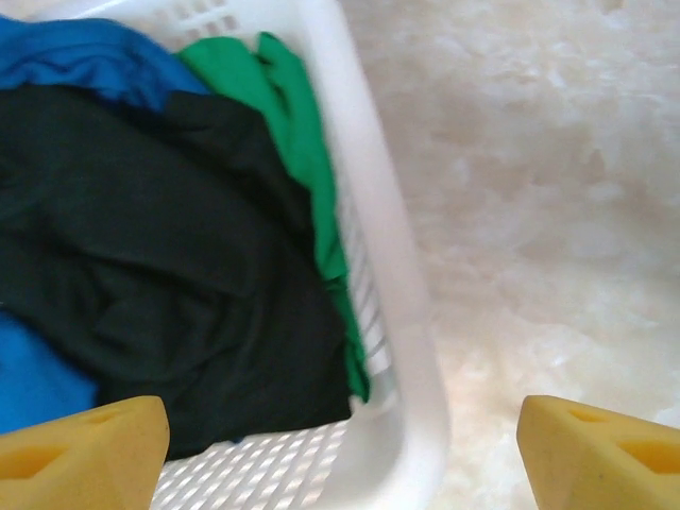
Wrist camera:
Input: If the hand keeps moving straight where it points, how far until the fingertips are level with the green t-shirt at <268, 79>? Report lengths in cm.
Output: 16.6
Input: Could you tell me how far to the left or right the green t-shirt at <268, 79> is from the fingers? Report lengths in cm.
Output: left by 3.7
Input: How far above or below the gripper's pointing line is the green t-shirt at <268, 79> in the wrist camera image? Report lengths in cm.
Output: up by 6.3
